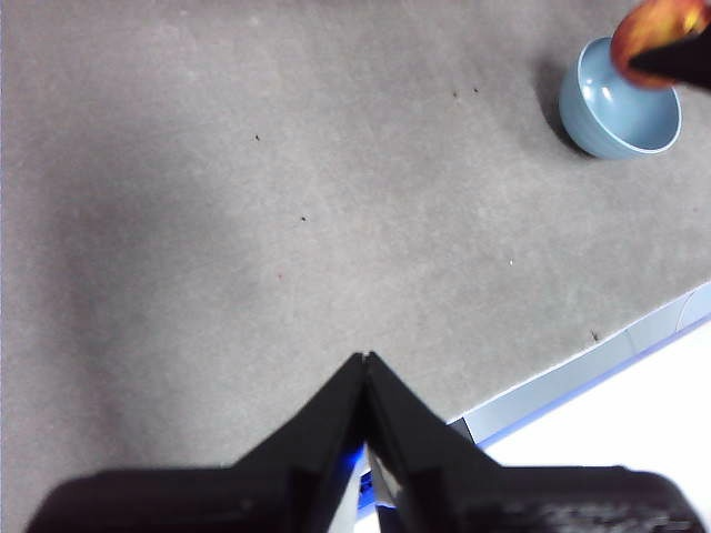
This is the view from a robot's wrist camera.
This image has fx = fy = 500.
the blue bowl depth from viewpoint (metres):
0.505
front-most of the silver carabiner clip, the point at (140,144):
not in this picture
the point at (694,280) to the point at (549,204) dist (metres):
0.173
